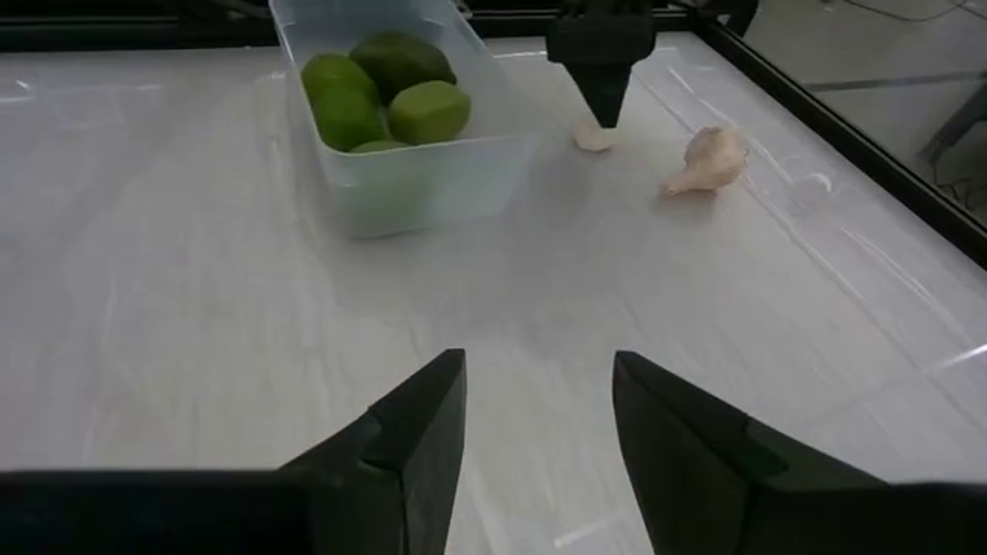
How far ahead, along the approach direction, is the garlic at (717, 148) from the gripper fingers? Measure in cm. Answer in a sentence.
The gripper's remaining advance to be level with the garlic at (717, 148) is 26.9 centimeters.
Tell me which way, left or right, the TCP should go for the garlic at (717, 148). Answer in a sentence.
The side of the gripper that the garlic at (717, 148) is on is the right.
